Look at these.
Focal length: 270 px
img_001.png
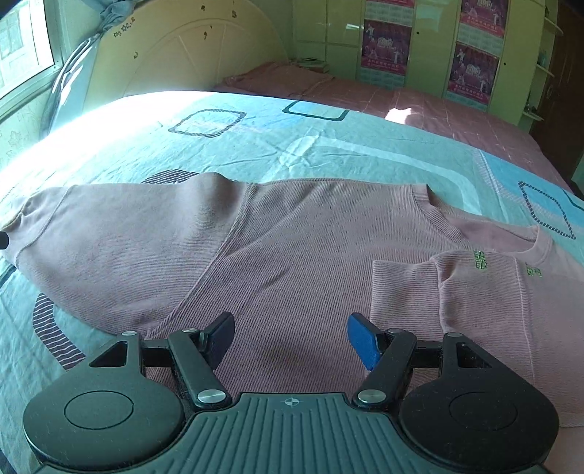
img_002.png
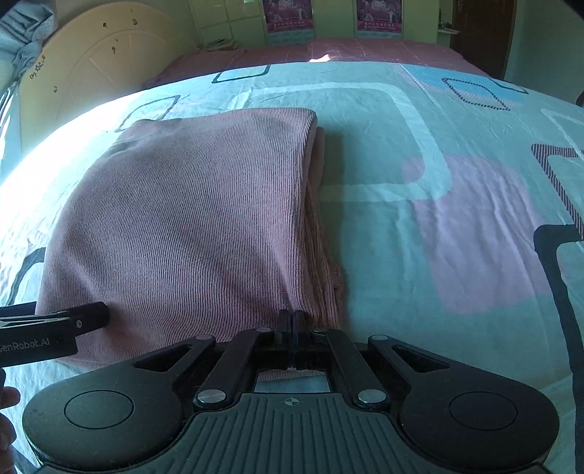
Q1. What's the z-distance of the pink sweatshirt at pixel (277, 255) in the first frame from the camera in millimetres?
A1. 223

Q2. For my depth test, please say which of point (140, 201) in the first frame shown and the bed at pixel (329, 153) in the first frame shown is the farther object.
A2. bed at pixel (329, 153) in the first frame shown

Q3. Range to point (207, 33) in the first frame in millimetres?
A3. 1023

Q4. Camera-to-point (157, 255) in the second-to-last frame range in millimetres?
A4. 221

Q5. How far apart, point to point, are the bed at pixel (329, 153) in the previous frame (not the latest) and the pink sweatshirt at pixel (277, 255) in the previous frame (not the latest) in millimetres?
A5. 184

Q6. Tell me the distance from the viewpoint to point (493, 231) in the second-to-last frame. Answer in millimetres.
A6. 239

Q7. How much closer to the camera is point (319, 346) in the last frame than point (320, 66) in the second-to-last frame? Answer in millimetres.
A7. 1795

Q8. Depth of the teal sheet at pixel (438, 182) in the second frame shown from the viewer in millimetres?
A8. 218

